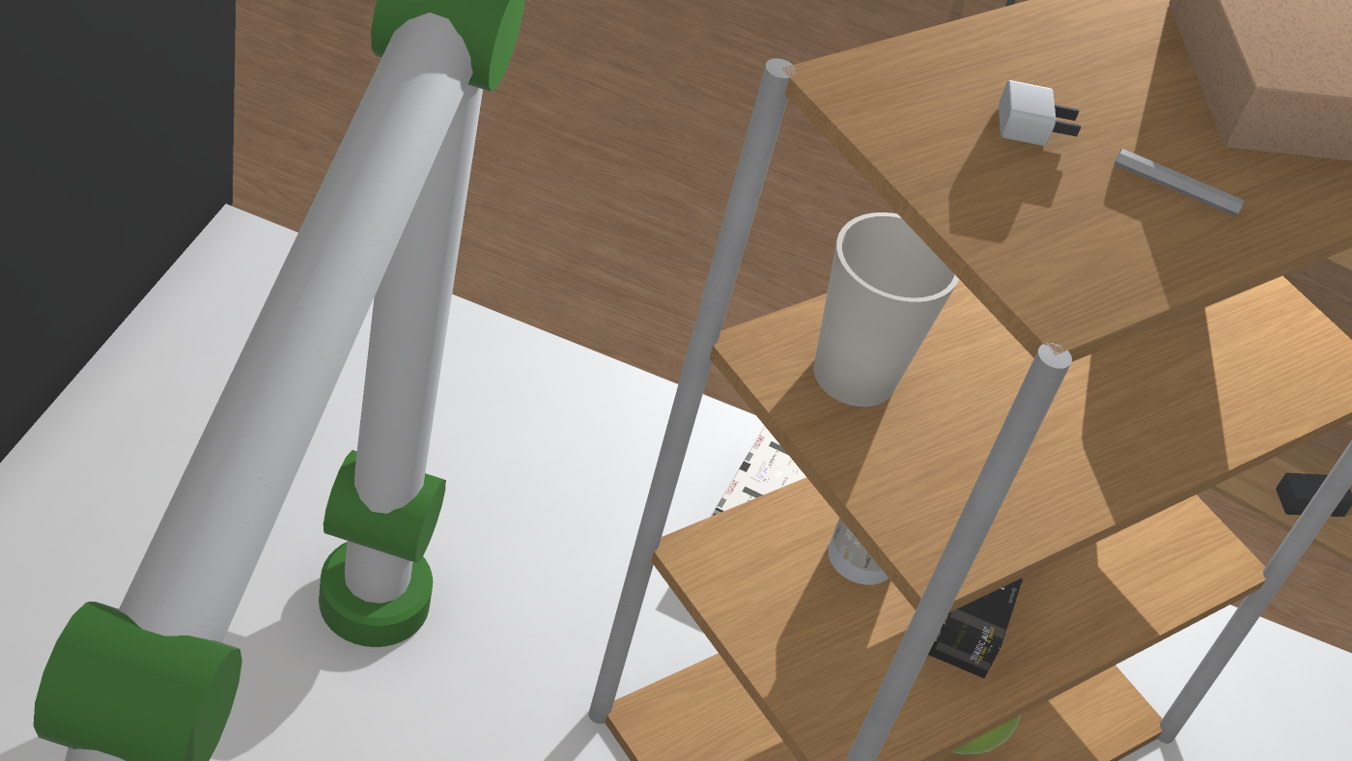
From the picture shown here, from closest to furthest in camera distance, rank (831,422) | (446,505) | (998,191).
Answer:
1. (998,191)
2. (831,422)
3. (446,505)

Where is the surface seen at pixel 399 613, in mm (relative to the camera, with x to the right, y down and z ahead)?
(-200, 169, 1359)

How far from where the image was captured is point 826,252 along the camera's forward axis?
9.578 ft

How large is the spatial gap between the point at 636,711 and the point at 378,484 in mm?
263

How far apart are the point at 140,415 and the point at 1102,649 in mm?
760

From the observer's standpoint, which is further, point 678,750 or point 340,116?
point 340,116

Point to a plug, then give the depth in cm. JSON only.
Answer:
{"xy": [1033, 114], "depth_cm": 92.7}

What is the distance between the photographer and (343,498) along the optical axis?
1.288 meters

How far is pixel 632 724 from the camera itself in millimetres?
1360

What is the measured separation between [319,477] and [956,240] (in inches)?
29.03

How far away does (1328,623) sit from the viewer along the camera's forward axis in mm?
2590

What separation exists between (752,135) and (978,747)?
1.909 feet

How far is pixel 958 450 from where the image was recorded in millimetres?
1060

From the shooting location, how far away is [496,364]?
5.216 feet

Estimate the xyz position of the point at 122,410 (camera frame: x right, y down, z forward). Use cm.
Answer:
(-43.7, 2.4, 148.3)

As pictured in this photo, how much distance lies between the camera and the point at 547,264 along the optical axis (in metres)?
2.787

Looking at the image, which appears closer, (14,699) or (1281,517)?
(14,699)

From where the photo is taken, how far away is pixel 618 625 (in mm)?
1282
